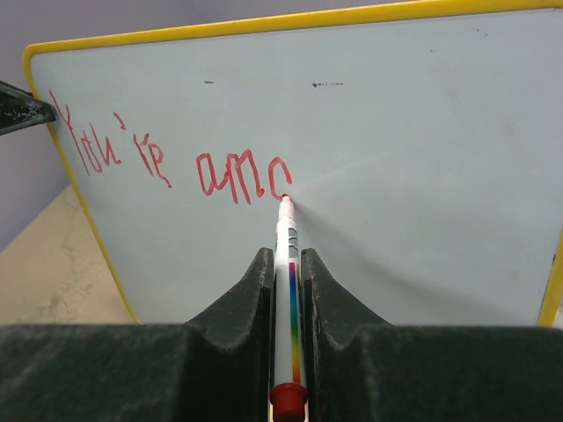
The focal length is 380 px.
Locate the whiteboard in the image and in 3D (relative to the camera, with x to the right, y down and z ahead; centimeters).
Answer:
[423, 149], at (6.2, -2.7, 16.6)

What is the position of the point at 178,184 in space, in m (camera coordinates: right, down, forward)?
(-0.069, -0.018, 0.259)

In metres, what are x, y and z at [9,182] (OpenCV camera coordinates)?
(-0.430, -0.045, 0.611)

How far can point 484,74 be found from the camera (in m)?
0.140

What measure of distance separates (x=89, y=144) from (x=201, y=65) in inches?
5.25

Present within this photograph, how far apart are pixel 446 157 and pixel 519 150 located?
0.028 m

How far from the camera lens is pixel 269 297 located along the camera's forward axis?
0.104 metres

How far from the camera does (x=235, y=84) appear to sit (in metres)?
0.199

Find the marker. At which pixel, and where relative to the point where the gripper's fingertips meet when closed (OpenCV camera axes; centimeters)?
(286, 236), offset (-0.1, -1.7, 2.3)

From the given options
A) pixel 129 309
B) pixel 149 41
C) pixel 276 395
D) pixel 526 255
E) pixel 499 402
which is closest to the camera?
pixel 499 402

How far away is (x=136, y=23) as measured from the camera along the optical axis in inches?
27.61

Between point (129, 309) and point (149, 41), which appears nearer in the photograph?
point (149, 41)

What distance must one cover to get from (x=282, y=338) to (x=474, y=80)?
118mm

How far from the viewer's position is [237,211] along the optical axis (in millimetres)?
243

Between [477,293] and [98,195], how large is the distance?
0.283 metres

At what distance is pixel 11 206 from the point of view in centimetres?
62.3

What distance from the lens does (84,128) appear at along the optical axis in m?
0.281

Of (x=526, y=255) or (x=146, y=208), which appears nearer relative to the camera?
(x=526, y=255)

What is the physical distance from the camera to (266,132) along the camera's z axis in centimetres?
20.3
